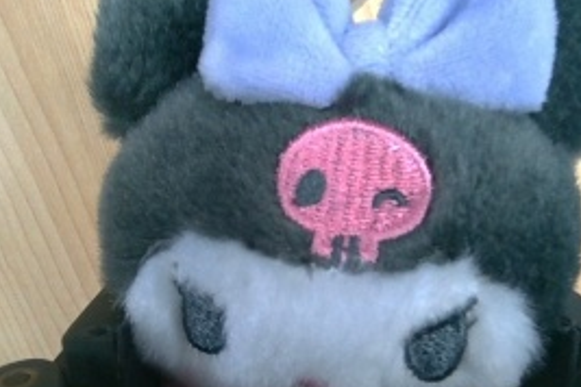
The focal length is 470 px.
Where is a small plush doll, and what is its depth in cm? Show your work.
Position in the image: (342, 229)
Endpoints: (103, 254), (579, 254)
Apparent size = 579 - 103 = 476 px
Actual size ≈ 6.6 cm
Distance from the camera = focal length · actual size / apparent size = 470 · 6.6 / 476 = 6.5 cm
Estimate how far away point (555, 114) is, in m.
0.060
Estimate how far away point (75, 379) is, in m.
0.071
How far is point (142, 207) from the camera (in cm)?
6.4
